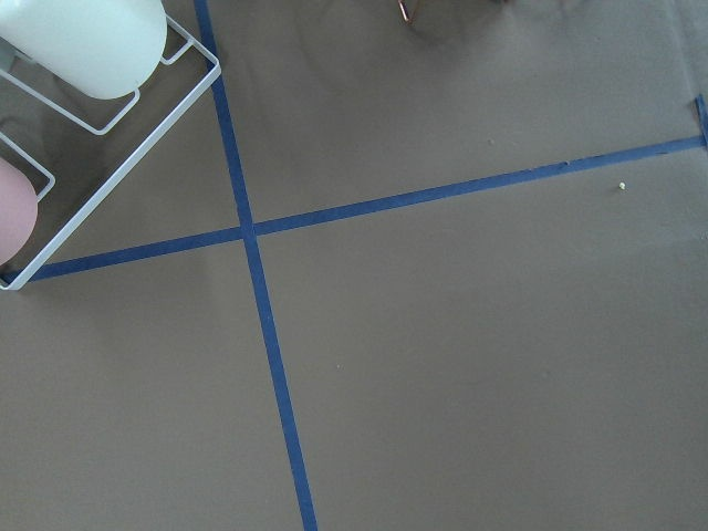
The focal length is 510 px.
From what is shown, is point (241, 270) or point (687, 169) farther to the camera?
point (687, 169)

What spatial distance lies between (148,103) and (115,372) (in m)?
0.204

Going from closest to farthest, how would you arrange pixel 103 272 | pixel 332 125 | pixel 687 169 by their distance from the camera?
pixel 103 272
pixel 332 125
pixel 687 169

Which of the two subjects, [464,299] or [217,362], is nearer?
[217,362]

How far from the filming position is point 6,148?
37.8 centimetres

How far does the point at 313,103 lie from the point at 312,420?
0.248 meters

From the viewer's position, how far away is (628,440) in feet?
1.361

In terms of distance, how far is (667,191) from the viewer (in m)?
0.437

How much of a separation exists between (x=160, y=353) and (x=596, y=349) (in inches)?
13.47

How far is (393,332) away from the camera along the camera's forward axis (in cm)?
40.1

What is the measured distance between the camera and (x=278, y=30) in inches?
16.20

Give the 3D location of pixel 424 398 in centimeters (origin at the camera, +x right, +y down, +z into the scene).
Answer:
(5.4, 10.1, 40.0)

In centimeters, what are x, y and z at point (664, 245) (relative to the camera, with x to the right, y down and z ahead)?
(26.1, -2.0, 43.3)

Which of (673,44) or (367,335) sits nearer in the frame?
(367,335)

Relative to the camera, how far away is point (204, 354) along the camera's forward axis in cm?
38.4

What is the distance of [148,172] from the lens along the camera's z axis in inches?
15.39

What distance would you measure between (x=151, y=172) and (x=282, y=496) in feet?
0.862

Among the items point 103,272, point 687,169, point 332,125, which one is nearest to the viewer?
point 103,272

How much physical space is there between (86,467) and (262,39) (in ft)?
1.144

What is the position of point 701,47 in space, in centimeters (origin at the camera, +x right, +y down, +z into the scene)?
(30.8, -19.7, 45.3)

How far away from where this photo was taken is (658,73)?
44.6 centimetres

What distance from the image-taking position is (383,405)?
396 millimetres

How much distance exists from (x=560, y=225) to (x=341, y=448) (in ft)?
0.824
